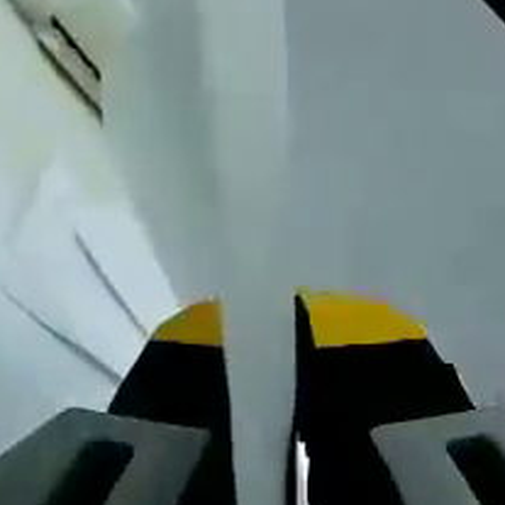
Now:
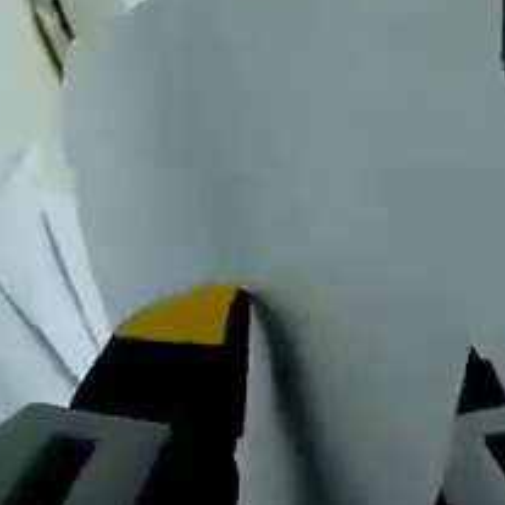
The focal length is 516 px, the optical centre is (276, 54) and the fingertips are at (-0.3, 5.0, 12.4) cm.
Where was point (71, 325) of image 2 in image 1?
[122, 336]
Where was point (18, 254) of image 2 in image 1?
[50, 280]
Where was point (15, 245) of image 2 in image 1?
[46, 271]
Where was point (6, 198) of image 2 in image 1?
[29, 226]
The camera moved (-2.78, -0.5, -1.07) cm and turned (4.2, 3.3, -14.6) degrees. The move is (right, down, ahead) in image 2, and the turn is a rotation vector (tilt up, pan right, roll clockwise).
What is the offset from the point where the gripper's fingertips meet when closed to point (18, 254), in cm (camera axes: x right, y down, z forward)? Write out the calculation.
Same point in image 1: (50, 280)
Lens distortion: large, but it mostly cancels out here
With the camera's turn undone = (50, 280) rotated by (-4.2, -3.3, 14.6) degrees = (-53, 261)
Shift in x = -53 − 18 = -71 px
Pixels from centre = -53 − 276 = -329 px
Depth = (focal length × move right − pixels from centre × move ahead) / shift = (516 × (-2.78) − (-329) × (-1.07)) / (-71) = (-1434.48 − 352.03) / (-71) = -1786.51 / (-71) = 25.2 cm
Right of the camera ≈ -14.8 cm
Down from the camera ≈ 11.4 cm
From the fingertips = (right, down, depth) − fingertips = (-14.8, 11.4, 25.2) − (-0.3, 5.0, 12.4) = (-14.5, 6.4, 12.8) cm
Between the fingers? no
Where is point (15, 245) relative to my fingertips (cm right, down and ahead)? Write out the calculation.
Same point in image 1: (46, 271)
Lens distortion: large, but it mostly cancels out here
With the camera's turn undone = (46, 271) rotated by (-4.2, -3.3, 14.6) degrees = (-54, 250)
Shift in x = -54 − 15 = -69 px
Pixels from centre = -54 − 276 = -330 px
Depth = (focal length × move right − pixels from centre × move ahead) / shift = (516 × (-2.78) − (-330) × (-1.07)) / (-69) = (-1434.48 − 353.1) / (-69) = -1787.58 / (-69) = 25.9 cm
Right of the camera ≈ -15.3 cm
Down from the camera ≈ 11.1 cm
From the fingertips = (right, down, depth) − fingertips = (-15.3, 11.1, 25.9) − (-0.3, 5.0, 12.4) = (-15.0, 6.1, 13.5) cm
Between the fingers? no
